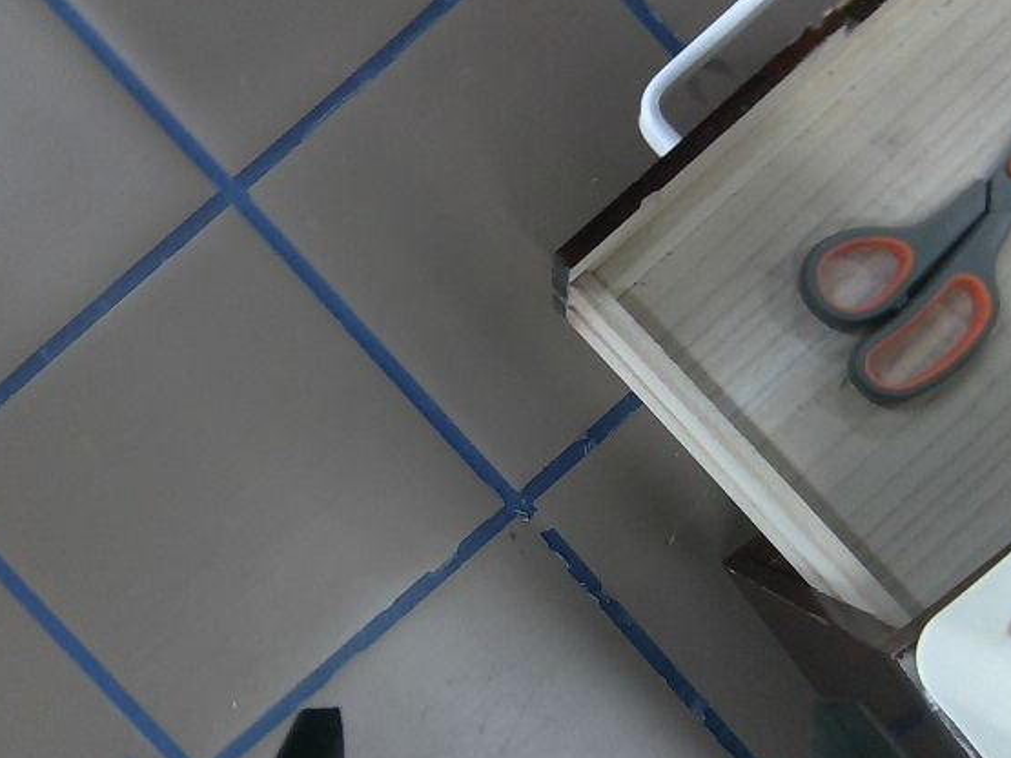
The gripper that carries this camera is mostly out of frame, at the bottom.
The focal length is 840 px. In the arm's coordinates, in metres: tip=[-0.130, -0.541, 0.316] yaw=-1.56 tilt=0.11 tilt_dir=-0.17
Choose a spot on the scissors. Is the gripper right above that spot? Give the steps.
Scissors: at (917, 283)
Spot straight below the gripper: (519, 534)
Gap right in the image ~ 0.171 m
Gap up in the image ~ 0.122 m
Image right, in the arm's axes = (cos(yaw), sin(yaw)) = (cos(-1.56), sin(-1.56)) = (0.011, -1.000)
Image up, in the arm's axes = (-sin(yaw), cos(yaw)) = (1.000, 0.011)
Move = gap right * image right + gap up * image up = 0.171 * (0.011, -1.000) + 0.122 * (1.000, 0.011) = (0.124, -0.170) m
Goal = tip + move = (-0.130, -0.541) + (0.124, -0.170) = (-0.006, -0.711) m
Length of the move = sqrt(0.124**2 + (-0.170)**2) = 0.210 m
Lined up (within 0.02 m)? 0.210 >= 0.02, so no
